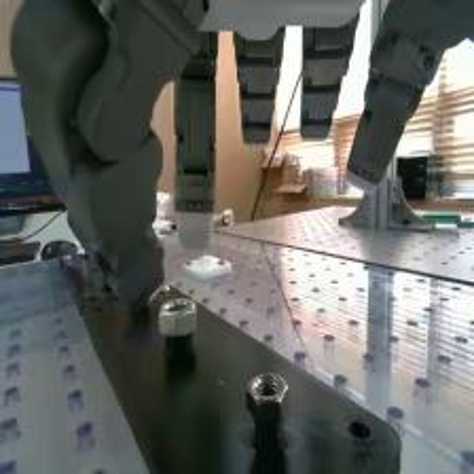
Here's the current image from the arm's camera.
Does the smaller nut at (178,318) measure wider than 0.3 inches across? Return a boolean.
true
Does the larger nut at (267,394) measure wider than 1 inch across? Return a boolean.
false
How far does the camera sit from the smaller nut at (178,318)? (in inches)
about 5.5 inches
